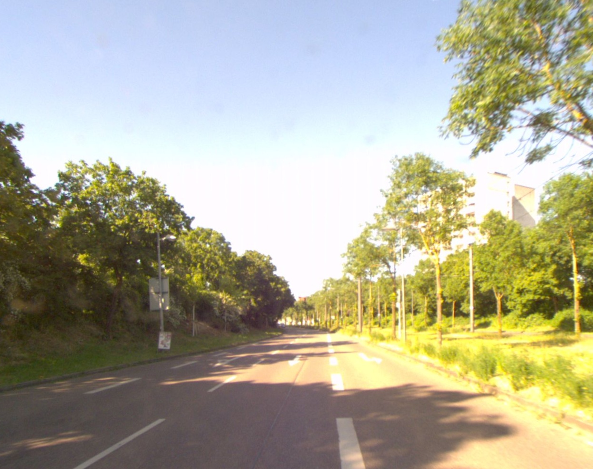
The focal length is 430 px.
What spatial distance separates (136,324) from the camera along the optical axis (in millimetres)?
27328

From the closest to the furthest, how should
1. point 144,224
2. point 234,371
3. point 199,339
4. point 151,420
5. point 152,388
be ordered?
point 151,420, point 152,388, point 234,371, point 144,224, point 199,339

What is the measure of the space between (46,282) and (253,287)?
3156 centimetres

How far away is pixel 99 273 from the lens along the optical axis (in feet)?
85.9

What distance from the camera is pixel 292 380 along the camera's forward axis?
1209cm

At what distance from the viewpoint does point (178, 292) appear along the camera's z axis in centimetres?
3329

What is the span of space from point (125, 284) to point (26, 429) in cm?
1976

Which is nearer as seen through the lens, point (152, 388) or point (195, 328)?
point (152, 388)

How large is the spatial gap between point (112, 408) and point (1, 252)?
29.5ft

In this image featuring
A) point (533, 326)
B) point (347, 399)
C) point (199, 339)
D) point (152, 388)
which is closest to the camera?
point (347, 399)

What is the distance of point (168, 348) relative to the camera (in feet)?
70.7

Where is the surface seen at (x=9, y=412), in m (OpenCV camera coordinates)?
(-6.03, 3.69, 8.39)

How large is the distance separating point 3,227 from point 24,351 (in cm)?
489

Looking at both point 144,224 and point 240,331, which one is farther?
point 240,331

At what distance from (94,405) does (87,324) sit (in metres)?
15.9

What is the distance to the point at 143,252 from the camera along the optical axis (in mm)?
22391

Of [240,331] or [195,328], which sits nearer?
[195,328]

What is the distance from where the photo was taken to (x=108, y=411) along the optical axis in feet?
26.7

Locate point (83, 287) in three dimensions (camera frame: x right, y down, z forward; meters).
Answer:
(-11.76, 2.97, 23.54)

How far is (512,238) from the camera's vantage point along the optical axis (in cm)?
3413

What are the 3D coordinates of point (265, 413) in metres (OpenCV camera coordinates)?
(-0.58, 3.32, 7.61)

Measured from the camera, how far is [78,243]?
19687 millimetres

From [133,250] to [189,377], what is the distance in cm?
1050
